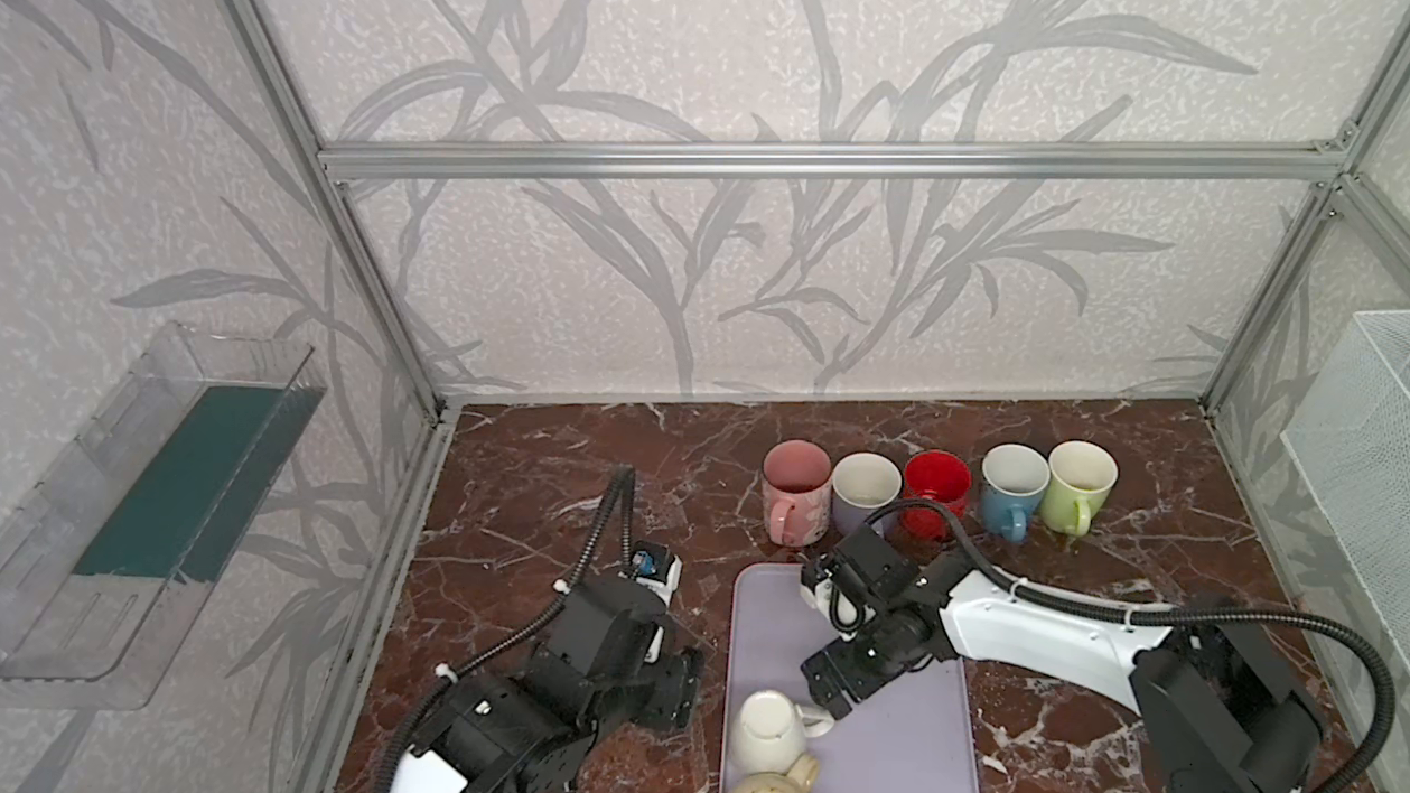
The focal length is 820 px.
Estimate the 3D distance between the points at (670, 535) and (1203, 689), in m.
0.717
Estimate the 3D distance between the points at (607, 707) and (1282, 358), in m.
1.035
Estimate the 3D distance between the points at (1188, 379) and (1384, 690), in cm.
86.5
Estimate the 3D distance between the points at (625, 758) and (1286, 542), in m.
0.913
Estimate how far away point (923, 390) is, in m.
1.286
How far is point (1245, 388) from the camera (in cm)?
122.5
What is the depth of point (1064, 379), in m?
1.278
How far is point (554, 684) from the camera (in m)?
0.554
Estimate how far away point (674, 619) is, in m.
1.003
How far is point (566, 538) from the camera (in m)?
1.088
